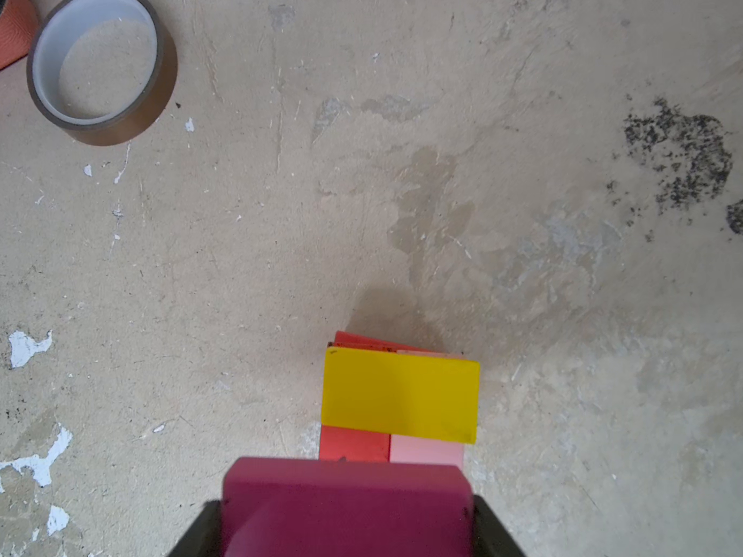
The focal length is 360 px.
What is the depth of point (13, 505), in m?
0.213
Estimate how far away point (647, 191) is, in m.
0.189
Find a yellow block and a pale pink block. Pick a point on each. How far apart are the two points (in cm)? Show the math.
Yellow block: at (389, 393), depth ≈ 13.6 cm
Pale pink block: at (411, 450), depth ≈ 14.7 cm
Difference in the image plane ≈ 2.6 cm
Depth difference = 14.7 - 13.6 = 1.1 cm
Straight-line distance = √(difference in the image plane² + depth difference²) = √(2.6² + 1.1²) = 2.8 cm
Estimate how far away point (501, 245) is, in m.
0.195
